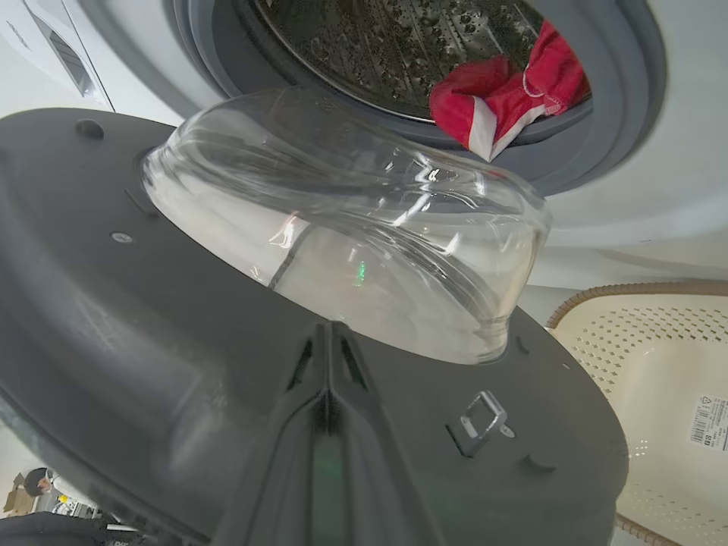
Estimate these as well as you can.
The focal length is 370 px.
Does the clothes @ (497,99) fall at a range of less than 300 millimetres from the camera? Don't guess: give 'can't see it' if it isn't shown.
no
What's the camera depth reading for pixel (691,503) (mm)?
about 415 millimetres
